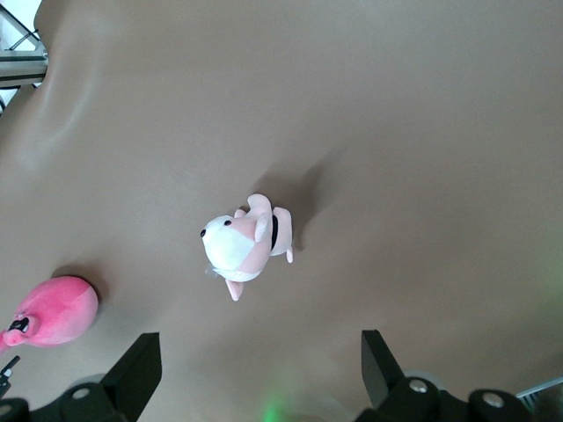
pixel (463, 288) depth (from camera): 64.9 cm
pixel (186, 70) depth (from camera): 56.7 cm
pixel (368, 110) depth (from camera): 54.1 cm
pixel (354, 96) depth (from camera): 53.5 cm
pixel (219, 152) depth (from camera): 61.8 cm
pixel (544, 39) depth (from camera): 45.9 cm
